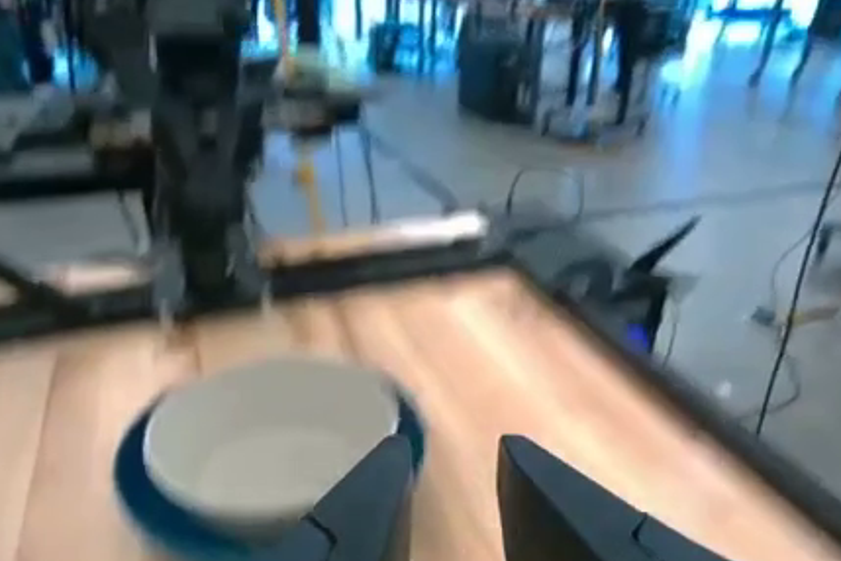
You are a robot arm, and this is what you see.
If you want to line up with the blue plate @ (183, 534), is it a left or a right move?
left
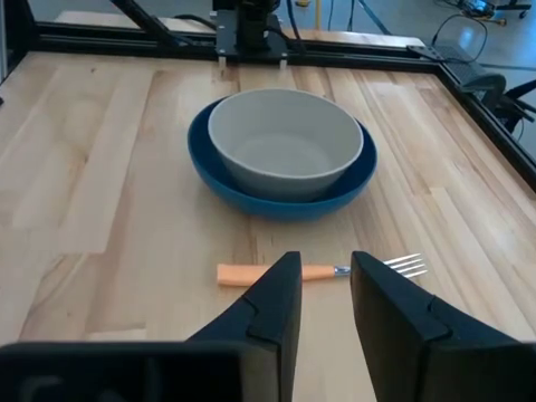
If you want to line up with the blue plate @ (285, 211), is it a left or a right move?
left
